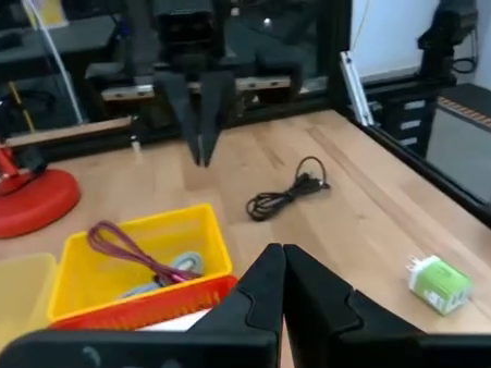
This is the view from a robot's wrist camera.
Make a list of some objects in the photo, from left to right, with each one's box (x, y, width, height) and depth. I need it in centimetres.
yellow plastic bin: [48, 204, 184, 119], 36.1 cm
red plastic bin: [50, 275, 187, 55], 28.8 cm
dark red cable: [87, 221, 112, 62], 35.6 cm
black coiled cable: [246, 156, 84, 66], 46.4 cm
green white power adapter: [408, 256, 64, 60], 30.6 cm

